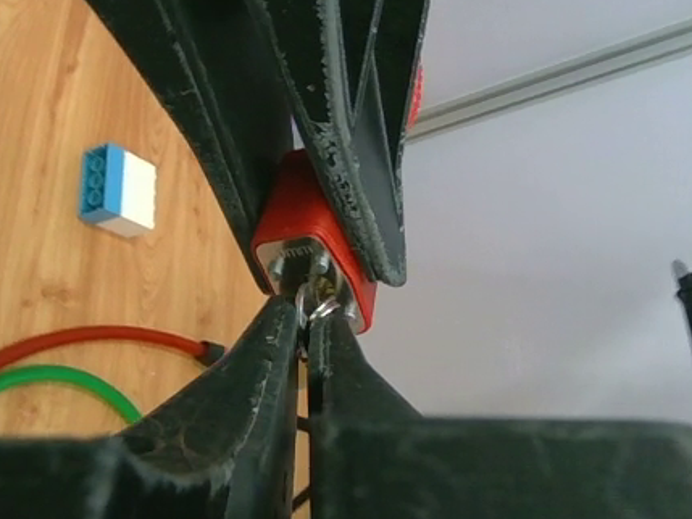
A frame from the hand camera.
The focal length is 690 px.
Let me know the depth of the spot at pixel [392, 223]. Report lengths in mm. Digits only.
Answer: 151
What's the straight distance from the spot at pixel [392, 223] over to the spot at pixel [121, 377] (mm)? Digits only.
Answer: 485
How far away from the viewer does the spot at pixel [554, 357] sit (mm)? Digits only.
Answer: 786
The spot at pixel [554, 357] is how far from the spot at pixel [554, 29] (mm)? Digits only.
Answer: 390
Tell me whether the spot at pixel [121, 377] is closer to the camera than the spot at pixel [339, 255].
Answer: No
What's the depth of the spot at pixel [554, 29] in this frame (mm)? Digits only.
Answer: 829
